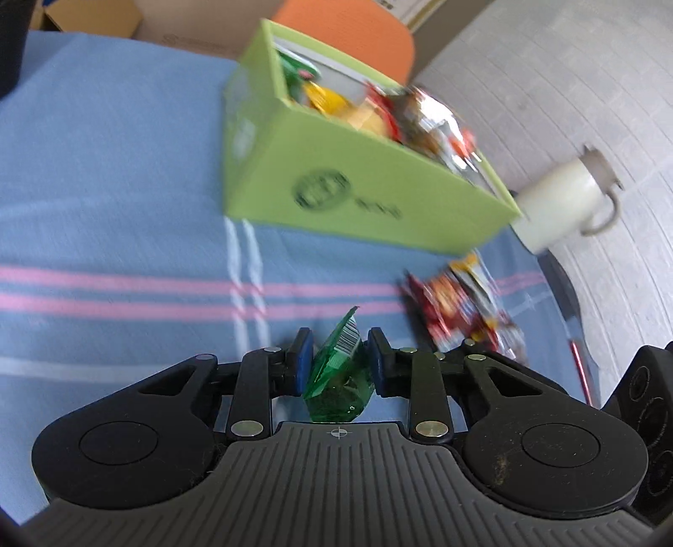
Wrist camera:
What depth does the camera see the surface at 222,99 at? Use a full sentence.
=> Looking through the camera, the surface at 222,99 is about 0.248 meters away.
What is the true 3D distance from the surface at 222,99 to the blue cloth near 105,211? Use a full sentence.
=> A string stretched from the surface at 222,99 to the blue cloth near 105,211 would measure 0.167 meters.
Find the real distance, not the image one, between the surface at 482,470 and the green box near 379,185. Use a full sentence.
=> Measured point to point, the surface at 482,470 and the green box near 379,185 are 0.182 meters apart.
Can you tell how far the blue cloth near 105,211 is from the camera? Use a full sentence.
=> The photo places the blue cloth near 105,211 at a depth of 0.138 meters.
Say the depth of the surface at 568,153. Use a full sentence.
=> The range from the camera to the surface at 568,153 is 0.579 meters.
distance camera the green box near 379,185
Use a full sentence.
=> From the lens, the green box near 379,185 is about 0.203 meters away.
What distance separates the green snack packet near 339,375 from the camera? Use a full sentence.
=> The green snack packet near 339,375 lies at roughly 0.131 meters from the camera.
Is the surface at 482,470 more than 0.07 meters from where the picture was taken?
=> no
